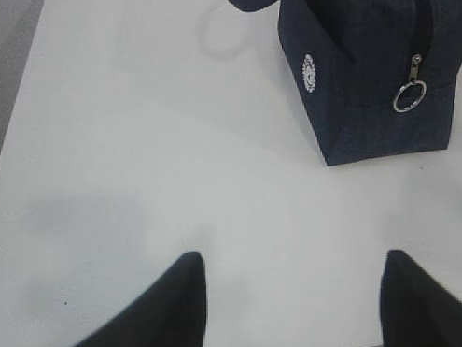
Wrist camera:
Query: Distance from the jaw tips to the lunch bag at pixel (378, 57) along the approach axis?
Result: 0.261 m
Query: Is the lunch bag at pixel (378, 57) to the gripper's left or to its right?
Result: Right
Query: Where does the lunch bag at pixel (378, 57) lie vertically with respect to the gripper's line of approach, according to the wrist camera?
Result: Up: 0.021 m
